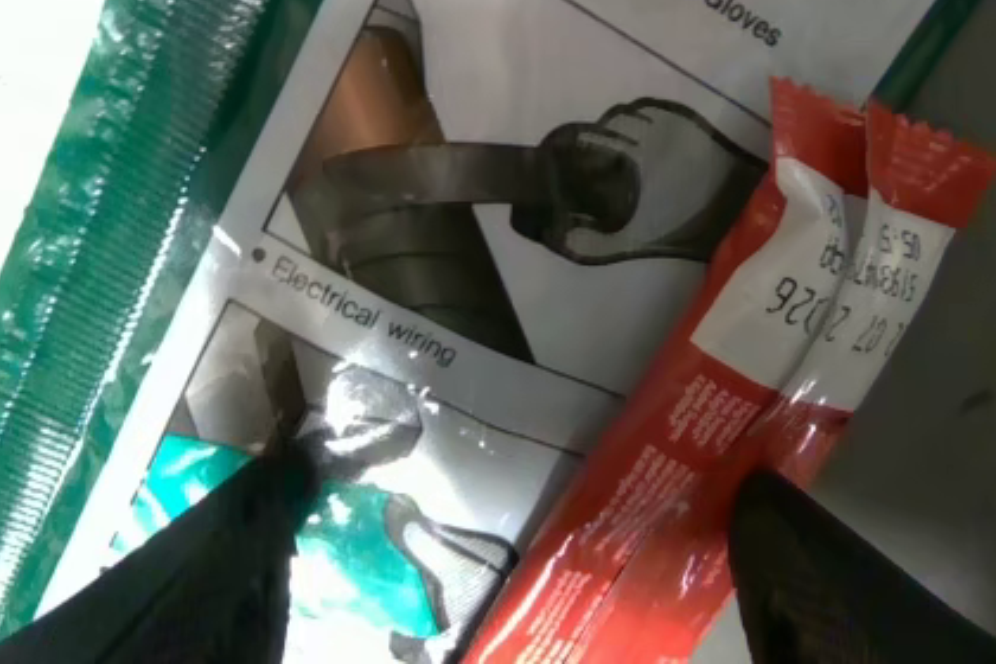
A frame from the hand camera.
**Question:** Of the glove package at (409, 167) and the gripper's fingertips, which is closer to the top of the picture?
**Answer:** the glove package at (409, 167)

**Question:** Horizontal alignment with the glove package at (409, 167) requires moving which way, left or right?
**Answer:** left

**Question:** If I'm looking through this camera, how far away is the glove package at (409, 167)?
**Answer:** about 0.086 meters

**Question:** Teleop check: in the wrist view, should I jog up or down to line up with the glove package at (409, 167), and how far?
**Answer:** up 0.041 meters

